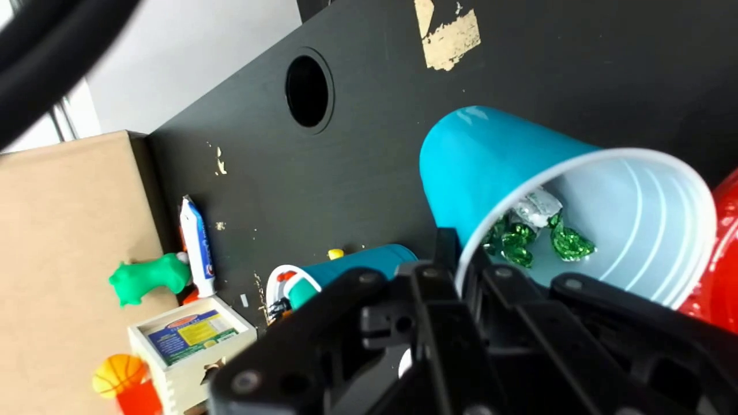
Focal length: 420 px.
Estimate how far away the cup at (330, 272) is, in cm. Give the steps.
Real size ≈ 13.2 cm
Opposite edges: (266, 287), (414, 254)
Size in the image = √((414 − 266)² + (287 − 254)²) = 152 px
Distance from the camera = focal length × real size / size in the image = 420 × 13.2 / 152 = 36.5 cm
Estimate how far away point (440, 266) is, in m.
0.132
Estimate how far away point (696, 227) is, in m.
0.153
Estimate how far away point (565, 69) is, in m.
0.264
